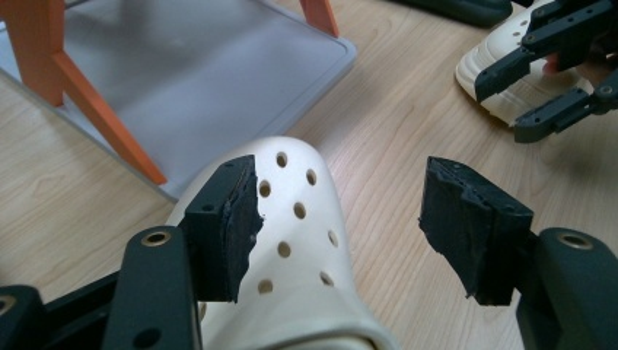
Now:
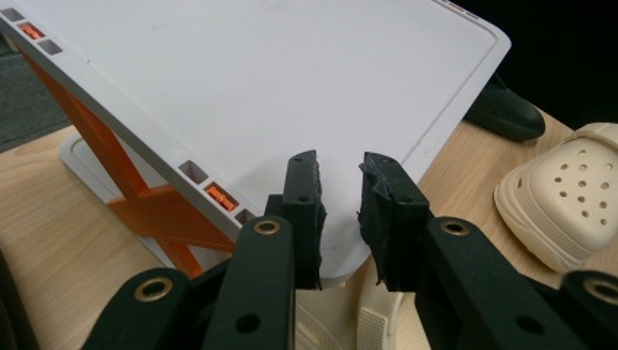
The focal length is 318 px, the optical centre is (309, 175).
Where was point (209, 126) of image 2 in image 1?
out of view
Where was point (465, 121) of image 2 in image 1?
[424, 11]
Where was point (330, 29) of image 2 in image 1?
out of view
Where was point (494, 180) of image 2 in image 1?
[456, 58]
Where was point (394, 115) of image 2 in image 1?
out of view
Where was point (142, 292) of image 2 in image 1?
on the gripper
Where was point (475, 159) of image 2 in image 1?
[436, 43]
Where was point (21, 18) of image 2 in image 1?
out of view
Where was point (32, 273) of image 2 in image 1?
out of view
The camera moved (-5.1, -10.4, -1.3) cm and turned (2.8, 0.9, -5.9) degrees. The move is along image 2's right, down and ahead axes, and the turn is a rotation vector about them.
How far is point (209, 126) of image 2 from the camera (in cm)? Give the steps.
In image 1: out of view, so can't triangulate
Estimated depth ≈ 11.4 cm
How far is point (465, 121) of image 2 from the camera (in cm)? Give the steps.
In image 1: (424, 11)
Lens distortion: small
Corrected for the turn = (424, 11) rotated by (-2.8, -0.9, 5.9) degrees = (431, 43)
Disparity in y = 43 - 121 = -78 px
Pixels from centre = 43 - 175 = -132 px
Depth = (focal length * move down - pixels from centre * move ahead) / disparity = (318 * (-10.4) - (-132) * (-1.3)) / (-78) = (-3307.2 - 171.6) / (-78) = -3478.8 / (-78) = 44.6 cm
